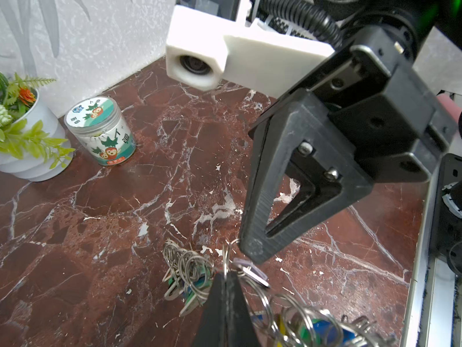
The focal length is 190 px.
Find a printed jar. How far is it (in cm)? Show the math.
Pixel: (95, 121)
Opposite edges: (83, 145), (122, 117)
Apparent size = √((122 − 83)² + (145 − 117)²) = 48 px
True size ≈ 7.7 cm
Depth = focal length × true size ÷ apparent size = 190 × 7.7 ÷ 48 = 30.5 cm
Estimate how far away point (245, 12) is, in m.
0.100
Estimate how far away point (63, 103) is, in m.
0.491
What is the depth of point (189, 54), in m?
0.098
